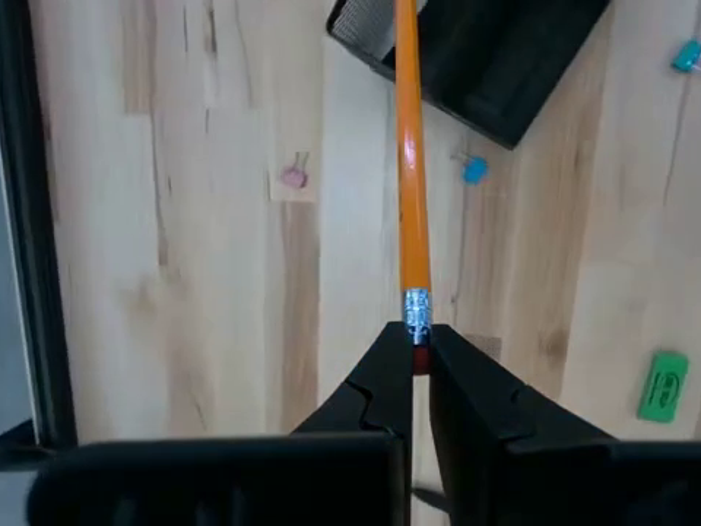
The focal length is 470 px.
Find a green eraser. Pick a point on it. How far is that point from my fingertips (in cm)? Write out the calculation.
Where the fingertips would meet: at (428, 349), depth ≈ 11.0 cm
Green eraser: at (671, 364), depth ≈ 30.1 cm
Ahead = object depth - fingertip depth = 30.1 - 11.0 = 19.1 cm
Right of the fingertips ≈ 17.4 cm
Down from the fingertips ≈ 4.4 cm
Distance = √(ahead² + right² + down²) = √(19.1² + 17.4² + 4.4²) = 26.2 cm
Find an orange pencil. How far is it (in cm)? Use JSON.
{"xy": [412, 176], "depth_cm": 12.6}
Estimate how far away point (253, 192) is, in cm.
33.8
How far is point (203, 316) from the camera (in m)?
0.368
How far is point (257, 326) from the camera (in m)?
0.361
